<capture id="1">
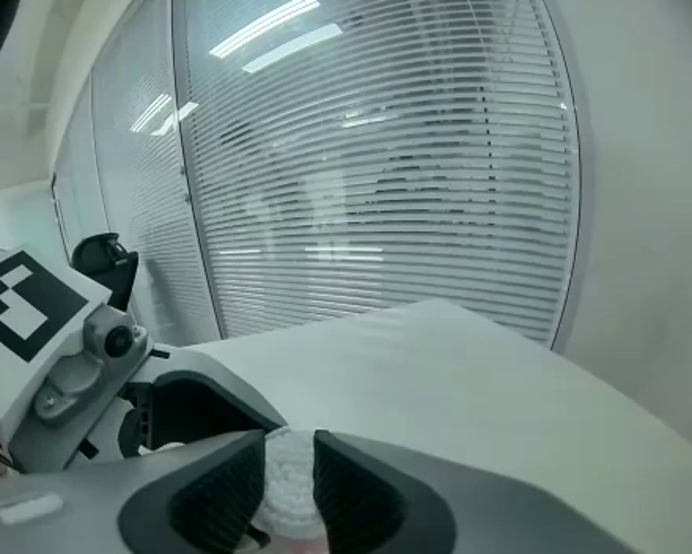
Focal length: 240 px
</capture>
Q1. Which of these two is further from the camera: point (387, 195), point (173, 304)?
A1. point (173, 304)

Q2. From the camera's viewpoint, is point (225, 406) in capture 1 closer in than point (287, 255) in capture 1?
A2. yes

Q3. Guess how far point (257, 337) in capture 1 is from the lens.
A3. approx. 35.1 cm

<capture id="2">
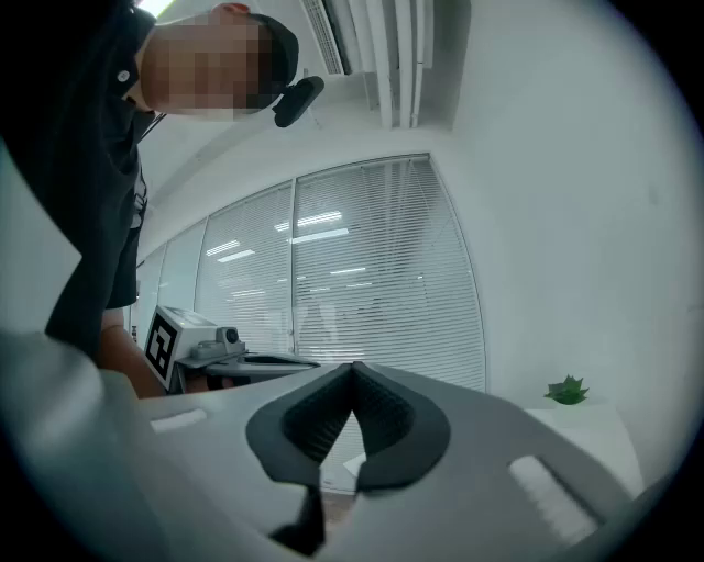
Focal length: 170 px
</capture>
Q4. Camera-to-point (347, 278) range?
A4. approx. 102.1 cm

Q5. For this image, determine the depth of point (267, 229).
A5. approx. 123.2 cm

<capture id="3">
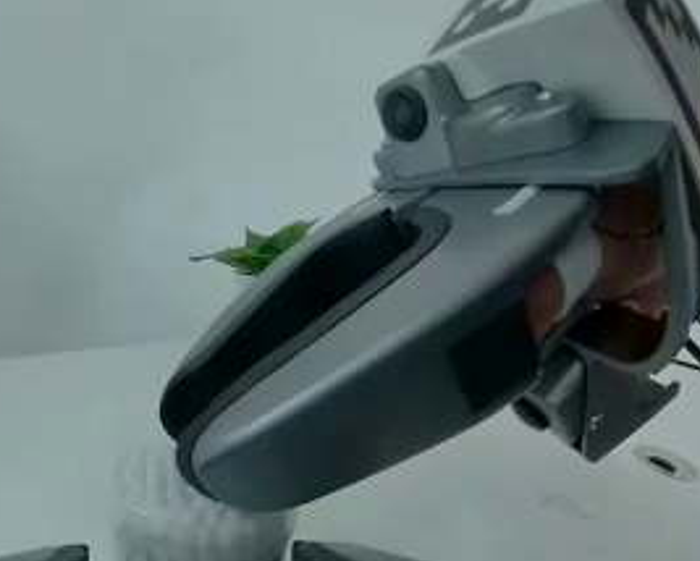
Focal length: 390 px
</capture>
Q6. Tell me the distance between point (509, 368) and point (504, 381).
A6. approx. 0.3 cm

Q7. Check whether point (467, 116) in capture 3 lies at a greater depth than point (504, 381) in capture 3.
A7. yes

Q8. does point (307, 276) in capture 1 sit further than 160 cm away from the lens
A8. no

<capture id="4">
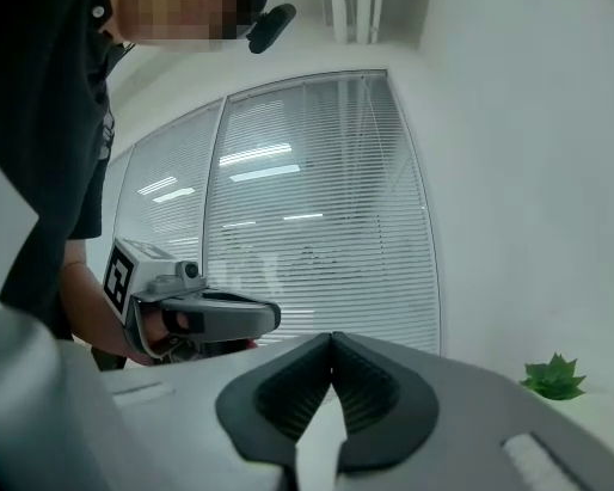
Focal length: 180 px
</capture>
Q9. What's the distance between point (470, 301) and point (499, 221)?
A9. approx. 39.5 cm

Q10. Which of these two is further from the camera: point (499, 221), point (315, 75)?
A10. point (315, 75)

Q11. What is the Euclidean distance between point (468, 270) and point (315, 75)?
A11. approx. 143.9 cm

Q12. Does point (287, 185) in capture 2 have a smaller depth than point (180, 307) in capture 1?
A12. no

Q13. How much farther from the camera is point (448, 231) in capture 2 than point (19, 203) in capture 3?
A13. 40.8 cm

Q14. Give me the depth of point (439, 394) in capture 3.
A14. approx. 9.2 cm

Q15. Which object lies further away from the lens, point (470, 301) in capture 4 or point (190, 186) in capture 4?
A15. point (190, 186) in capture 4

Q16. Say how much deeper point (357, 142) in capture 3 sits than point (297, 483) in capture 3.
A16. approx. 60.1 cm

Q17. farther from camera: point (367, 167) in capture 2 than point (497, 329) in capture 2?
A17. yes

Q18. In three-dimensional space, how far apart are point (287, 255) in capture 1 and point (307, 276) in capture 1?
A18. approx. 9.3 cm

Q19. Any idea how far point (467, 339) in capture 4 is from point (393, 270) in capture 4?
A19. approx. 49.2 cm

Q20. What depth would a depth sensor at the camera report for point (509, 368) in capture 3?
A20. approx. 9.7 cm

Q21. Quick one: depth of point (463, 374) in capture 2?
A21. approx. 77.7 cm

